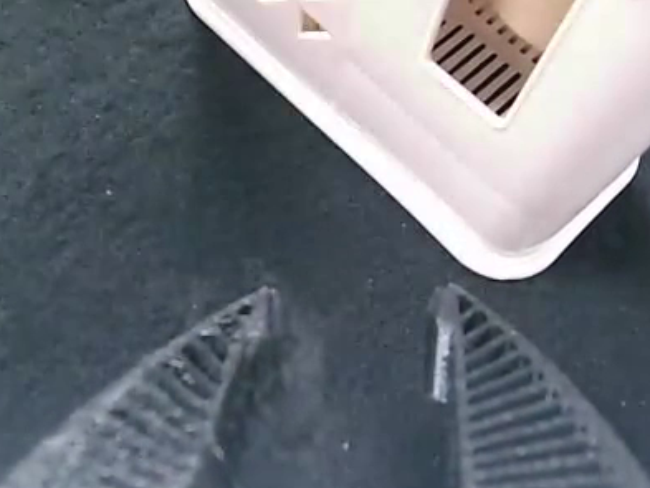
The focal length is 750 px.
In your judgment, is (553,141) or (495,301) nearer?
(553,141)

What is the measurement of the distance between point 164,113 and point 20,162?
40 millimetres

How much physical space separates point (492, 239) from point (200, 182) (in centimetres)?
7.9

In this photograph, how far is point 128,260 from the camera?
193 mm

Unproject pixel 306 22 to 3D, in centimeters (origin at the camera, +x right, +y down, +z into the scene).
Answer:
(-0.5, -5.8, 19.2)

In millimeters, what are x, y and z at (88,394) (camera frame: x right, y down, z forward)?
(-56, 35, 181)

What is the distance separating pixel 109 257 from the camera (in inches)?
7.61

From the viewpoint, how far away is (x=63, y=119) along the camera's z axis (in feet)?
0.679

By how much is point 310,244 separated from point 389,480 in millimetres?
60

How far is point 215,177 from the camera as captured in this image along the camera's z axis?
0.662 ft

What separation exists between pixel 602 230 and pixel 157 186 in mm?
124

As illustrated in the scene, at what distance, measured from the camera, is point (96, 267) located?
192 mm

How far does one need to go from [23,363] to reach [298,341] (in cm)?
6.6

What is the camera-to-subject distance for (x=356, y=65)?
18.7 centimetres

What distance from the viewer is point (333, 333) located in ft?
0.620

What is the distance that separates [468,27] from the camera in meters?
0.196

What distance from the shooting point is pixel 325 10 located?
18.1 cm

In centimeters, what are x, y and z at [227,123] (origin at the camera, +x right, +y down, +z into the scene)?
(-2.7, -3.4, 20.8)

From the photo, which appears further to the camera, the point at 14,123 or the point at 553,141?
the point at 14,123

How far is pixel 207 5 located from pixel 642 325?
0.153 m
